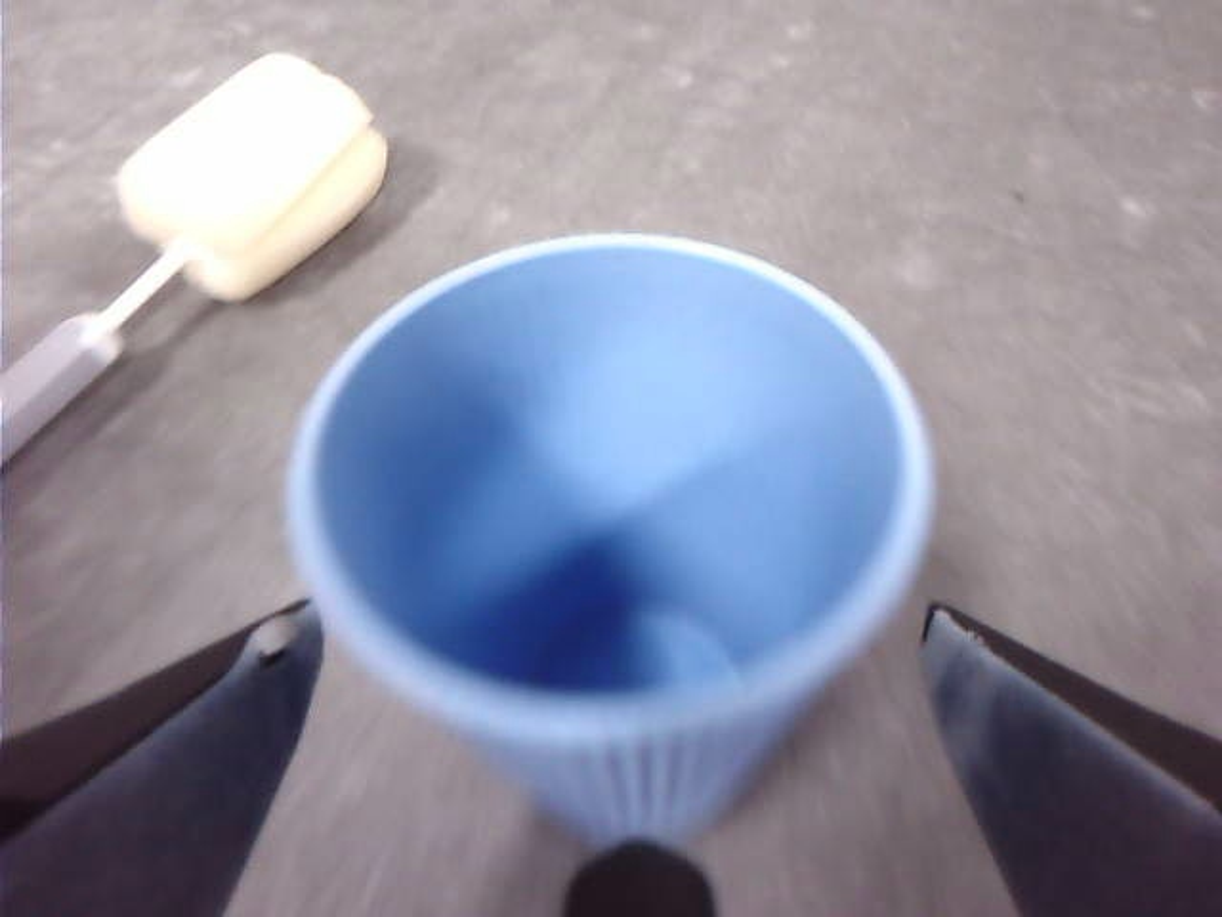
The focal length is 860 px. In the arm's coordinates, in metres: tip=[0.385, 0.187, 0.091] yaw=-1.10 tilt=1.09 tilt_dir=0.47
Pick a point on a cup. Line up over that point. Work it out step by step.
Cup: at (611, 553)
Where the gripper would land: (620, 791)
Error right in the picture: about -0.002 m
Error up in the picture: about 0.036 m
Picture right, in the arm's axes = (cos(yaw), sin(yaw)) = (cos(-1.10), sin(-1.10)) = (0.454, -0.891)
Picture up, in the arm's axes = (-sin(yaw), cos(yaw)) = (0.891, 0.454)
Move = error right * picture right + error up * picture up = -0.002 * (0.454, -0.891) + 0.036 * (0.891, 0.454) = (0.031, 0.018) m
Goal = tip + move = (0.385, 0.187) + (0.031, 0.018) = (0.416, 0.205) m
Distance to move = sqrt(0.031^2 + 0.018^2) = 0.036 m
Lined up before moving (within 0.02 m)? 0.036 >= 0.02, so no
